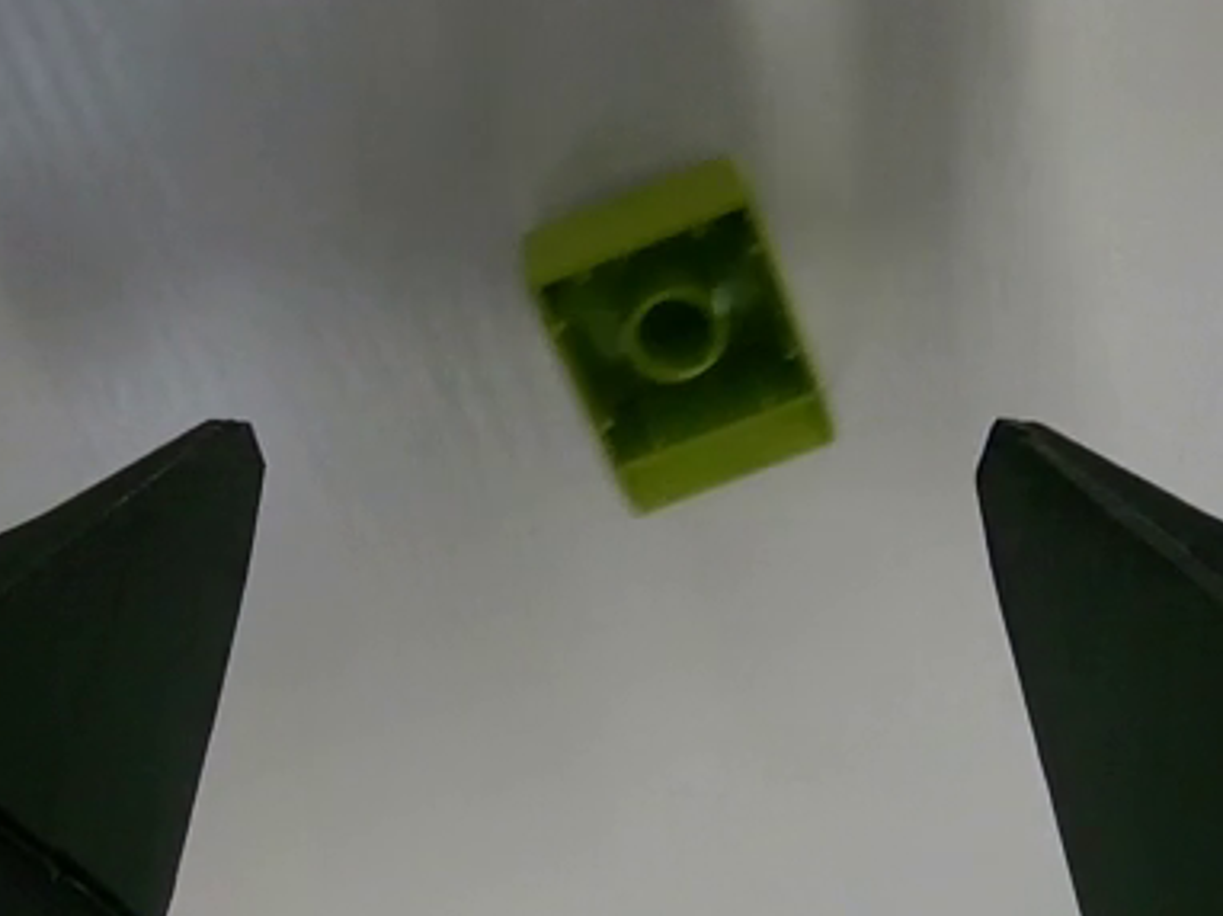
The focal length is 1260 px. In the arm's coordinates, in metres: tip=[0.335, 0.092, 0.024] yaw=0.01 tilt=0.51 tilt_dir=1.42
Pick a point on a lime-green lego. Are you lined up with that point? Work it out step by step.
Lime-green lego: pixel (661, 293)
Spot straight below the gripper: (601, 388)
Offset right in the picture ≈ 0.007 m
Offset up in the picture ≈ 0.014 m
Picture right, in the arm's axes = (cos(yaw), sin(yaw)) = (cos(0.01), sin(0.01)) = (1.000, 0.010)
Picture up, in the arm's axes = (-sin(yaw), cos(yaw)) = (-0.010, 1.000)
Move = offset right × picture right + offset up × picture up = 0.007 × (1.000, 0.010) + 0.014 × (-0.010, 1.000) = (0.007, 0.014) m
New position = tip + move = (0.335, 0.092) + (0.007, 0.014) = (0.342, 0.106) m
Length of the move = √(0.007² + 0.014²) = 0.016 m
Lined up (within 0.02 m)? 0.016 < 0.02, so yes
